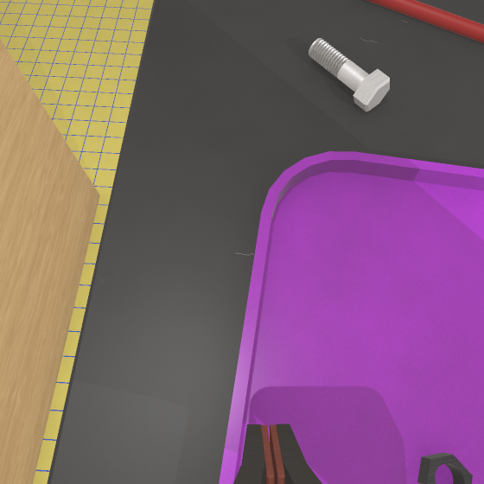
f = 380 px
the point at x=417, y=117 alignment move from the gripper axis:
Right: 0.08 metres; up: 0.11 metres
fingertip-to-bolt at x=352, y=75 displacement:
Right: 0.05 metres; up: 0.13 metres; forward: 0.08 metres
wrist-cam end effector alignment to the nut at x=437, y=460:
Right: 0.05 metres; down: 0.01 metres
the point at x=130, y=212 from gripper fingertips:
0.10 metres
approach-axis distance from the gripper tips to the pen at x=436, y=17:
0.11 metres
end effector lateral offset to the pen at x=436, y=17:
Right: 0.10 metres
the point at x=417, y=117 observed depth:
0.19 metres
